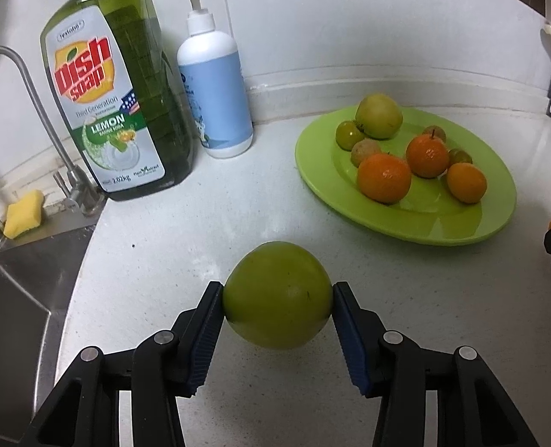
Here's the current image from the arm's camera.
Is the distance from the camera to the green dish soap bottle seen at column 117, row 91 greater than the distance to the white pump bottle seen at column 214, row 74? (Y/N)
N.
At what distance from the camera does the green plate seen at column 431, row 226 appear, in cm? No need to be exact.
Somewhere near 16 centimetres.
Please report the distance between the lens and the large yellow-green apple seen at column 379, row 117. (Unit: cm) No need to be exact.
24 centimetres from the camera.
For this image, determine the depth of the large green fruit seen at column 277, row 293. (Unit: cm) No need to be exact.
Estimated at 10 centimetres.
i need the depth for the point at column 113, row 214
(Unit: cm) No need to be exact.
24 centimetres or so.
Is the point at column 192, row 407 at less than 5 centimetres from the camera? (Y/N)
N.
